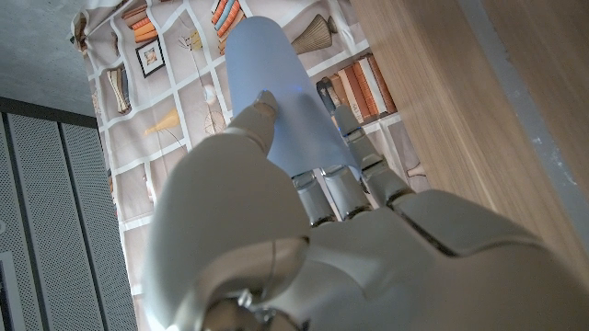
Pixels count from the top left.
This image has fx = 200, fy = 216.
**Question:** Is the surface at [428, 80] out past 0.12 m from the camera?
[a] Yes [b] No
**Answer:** a

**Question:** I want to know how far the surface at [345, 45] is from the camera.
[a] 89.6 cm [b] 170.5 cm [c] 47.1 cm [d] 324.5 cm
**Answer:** c

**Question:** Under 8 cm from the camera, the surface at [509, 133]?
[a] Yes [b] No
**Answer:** b

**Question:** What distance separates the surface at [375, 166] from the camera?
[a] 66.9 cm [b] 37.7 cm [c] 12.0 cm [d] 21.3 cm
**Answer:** c

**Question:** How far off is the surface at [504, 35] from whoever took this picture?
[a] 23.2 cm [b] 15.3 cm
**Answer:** b

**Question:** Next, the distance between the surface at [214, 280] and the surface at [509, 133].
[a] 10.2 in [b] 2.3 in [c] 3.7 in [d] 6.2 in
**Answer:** a

